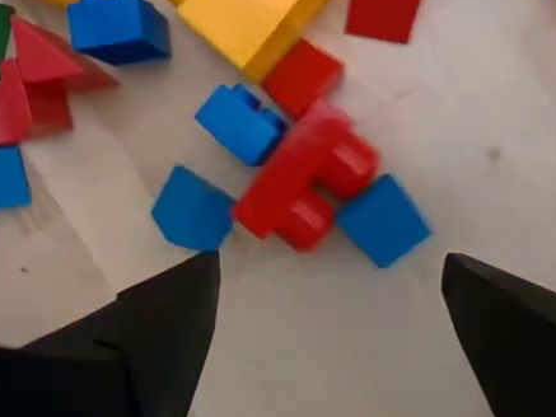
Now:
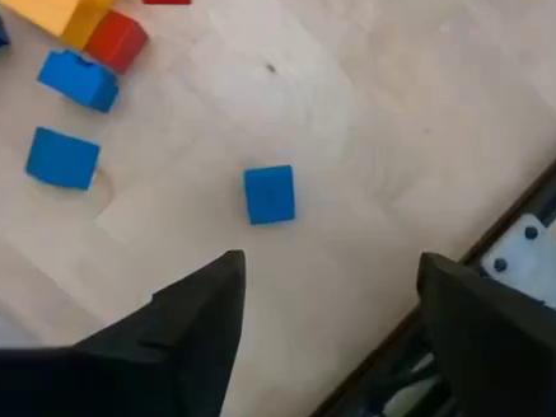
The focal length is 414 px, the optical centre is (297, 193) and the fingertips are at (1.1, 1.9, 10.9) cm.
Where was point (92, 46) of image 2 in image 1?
[269, 81]
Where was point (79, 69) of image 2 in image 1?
[248, 114]
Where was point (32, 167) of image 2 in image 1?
[158, 212]
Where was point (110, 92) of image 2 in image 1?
[274, 145]
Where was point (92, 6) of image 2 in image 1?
[284, 35]
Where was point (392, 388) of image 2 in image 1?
out of view
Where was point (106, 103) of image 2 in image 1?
[265, 157]
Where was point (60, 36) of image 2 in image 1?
[241, 68]
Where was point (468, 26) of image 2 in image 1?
out of view
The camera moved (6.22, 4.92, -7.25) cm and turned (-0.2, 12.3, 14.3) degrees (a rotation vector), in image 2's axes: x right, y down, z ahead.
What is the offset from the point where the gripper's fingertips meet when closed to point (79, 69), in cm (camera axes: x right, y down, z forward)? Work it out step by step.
Match in image 1: (248, 114)
Lens distortion: small
Corrected for the turn = (248, 114) rotated by (0.2, -12.3, -14.3) degrees = (135, 135)
Disparity in y = 135 - 69 = 66 px
Pixels from centre = 135 - 193 = -58 px
Depth = (focal length · move down - pixels from centre · move ahead) / disparity = (414 · 4.92 - (-58) · (-7.25)) / 66 = (2036.88 - 420.5) / 66 = 1616.38 / 66 = 24.5 cm
Right of the camera ≈ -13.0 cm
Down from the camera ≈ -7.5 cm
From the fingertips = (right, down, depth) - fingertips = (-13.0, -7.5, 24.5) - (1.1, 1.9, 10.9) = (-14.1, -9.4, 13.6) cm
Would the fingertips close on that exact spot? no
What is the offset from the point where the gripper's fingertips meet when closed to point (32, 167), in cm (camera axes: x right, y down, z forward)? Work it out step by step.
Match in image 1: (158, 212)
Lens distortion: small
Corrected for the turn = (158, 212) rotated by (0.2, -12.3, -14.3) degrees = (61, 261)
Disparity in y = 261 - 167 = 94 px
Pixels from centre = 261 - 193 = 68 px
Depth = (focal length · move down - pixels from centre · move ahead) / disparity = (414 · 4.92 - 68 · (-7.25)) / 94 = (2036.88 - (-493)) / 94 = 2529.88 / 94 = 26.9 cm
Right of the camera ≈ -17.4 cm
Down from the camera ≈ -1.8 cm
From the fingertips = (right, down, depth) - fingertips = (-17.4, -1.8, 26.9) - (1.1, 1.9, 10.9) = (-18.5, -3.7, 16.0) cm
Would the fingertips close on that exact spot? no
